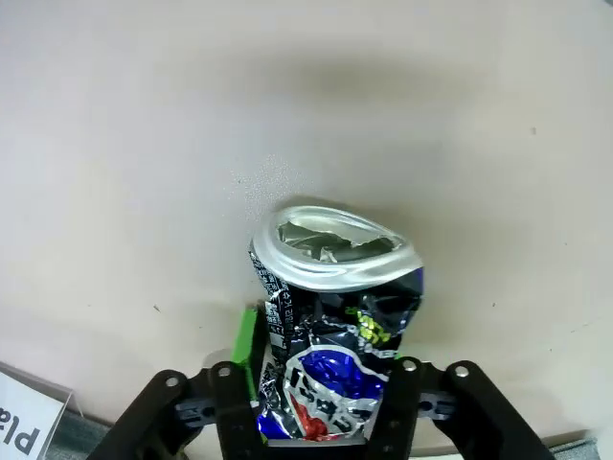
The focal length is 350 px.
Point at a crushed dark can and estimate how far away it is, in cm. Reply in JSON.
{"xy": [341, 277], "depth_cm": 10.9}
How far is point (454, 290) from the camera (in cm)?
15.5
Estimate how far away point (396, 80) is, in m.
0.13
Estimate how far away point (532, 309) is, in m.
0.16
